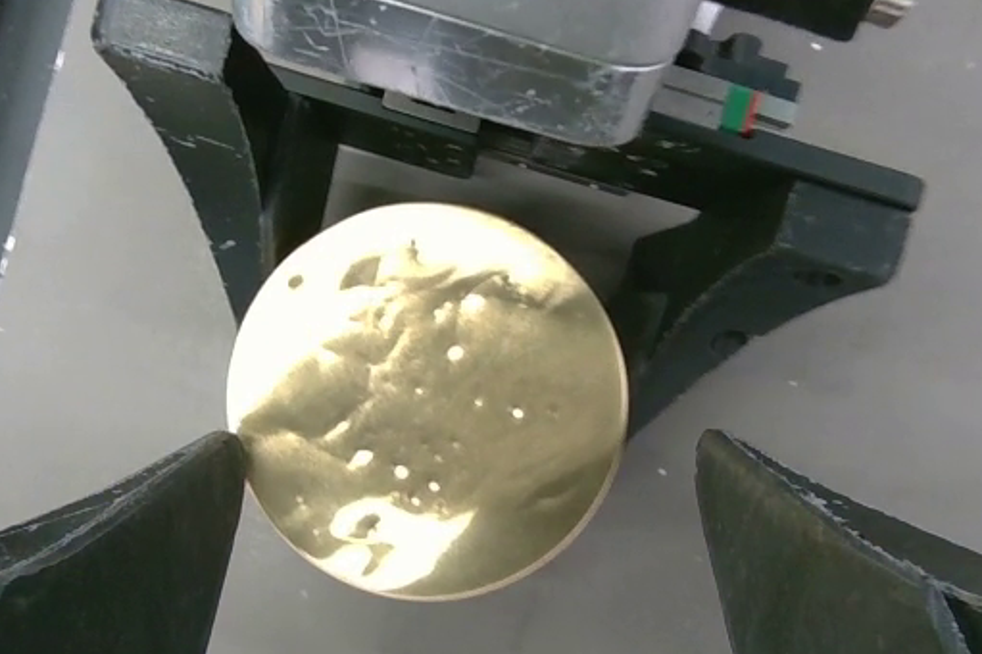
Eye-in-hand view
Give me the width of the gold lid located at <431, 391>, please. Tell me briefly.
Roughly 7.9 cm.
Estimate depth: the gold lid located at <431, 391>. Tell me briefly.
Looks like 15.4 cm.
